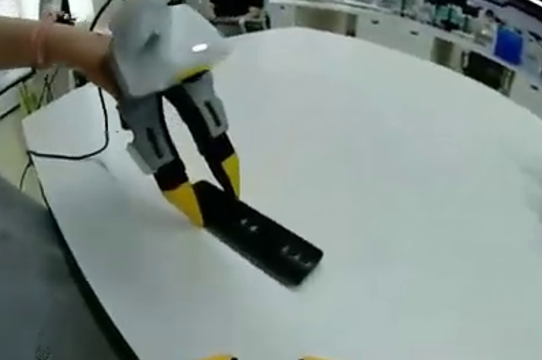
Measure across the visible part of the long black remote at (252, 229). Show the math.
Actual span ≈ 4.1 cm
Edge pixels: (239, 251), (262, 214)
Span in pixels = sqrt((262 - 239)^2 + (251 - 214)^2) = 44 px
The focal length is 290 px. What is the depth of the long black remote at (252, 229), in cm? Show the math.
Distance from the camera = focal length * actual span / span in pixels = 290 * 4.1 / 44 = 27.0 cm
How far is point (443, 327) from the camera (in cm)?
19.2
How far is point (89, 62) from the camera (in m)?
0.179
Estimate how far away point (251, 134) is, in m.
0.392
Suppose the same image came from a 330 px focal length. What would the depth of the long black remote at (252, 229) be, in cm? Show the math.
Distance from the camera = focal length * actual span / span in pixels = 330 * 4.1 / 44 = 30.7 cm
